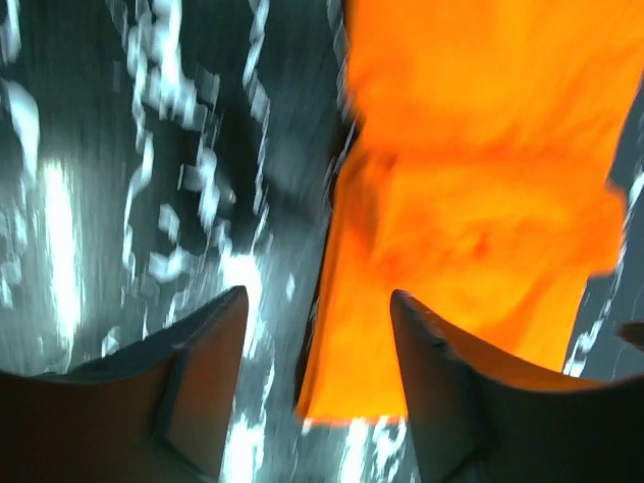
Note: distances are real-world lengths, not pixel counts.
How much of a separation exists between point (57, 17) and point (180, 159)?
0.065 meters

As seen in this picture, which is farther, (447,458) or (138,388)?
(447,458)

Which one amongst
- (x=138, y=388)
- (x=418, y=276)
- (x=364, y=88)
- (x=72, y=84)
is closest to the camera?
(x=138, y=388)

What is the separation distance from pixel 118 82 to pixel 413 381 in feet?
0.517

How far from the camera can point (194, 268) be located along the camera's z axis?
0.192 meters

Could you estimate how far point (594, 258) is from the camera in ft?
0.790

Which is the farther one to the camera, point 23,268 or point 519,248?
point 519,248

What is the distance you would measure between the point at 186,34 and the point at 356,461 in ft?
0.880

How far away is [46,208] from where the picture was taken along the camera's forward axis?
16.4 centimetres

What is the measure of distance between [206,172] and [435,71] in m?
0.120

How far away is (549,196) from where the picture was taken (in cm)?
21.5

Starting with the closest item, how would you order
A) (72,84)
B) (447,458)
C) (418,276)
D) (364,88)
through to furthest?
1. (447,458)
2. (72,84)
3. (364,88)
4. (418,276)

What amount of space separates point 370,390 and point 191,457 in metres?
0.162

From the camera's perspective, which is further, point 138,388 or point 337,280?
point 337,280

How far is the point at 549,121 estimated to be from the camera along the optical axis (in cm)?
21.9

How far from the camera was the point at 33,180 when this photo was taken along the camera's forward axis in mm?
160

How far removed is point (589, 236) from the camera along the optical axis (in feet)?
0.763

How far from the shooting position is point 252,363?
21.8 cm

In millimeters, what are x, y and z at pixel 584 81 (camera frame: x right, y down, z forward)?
(149, -91, 223)

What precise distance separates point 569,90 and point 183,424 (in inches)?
9.79

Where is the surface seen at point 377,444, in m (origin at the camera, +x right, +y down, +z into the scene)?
(0.038, 0.140, 0.269)

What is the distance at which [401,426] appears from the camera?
27.2 cm

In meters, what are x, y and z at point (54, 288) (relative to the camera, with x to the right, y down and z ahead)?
(-0.118, 0.021, 0.173)
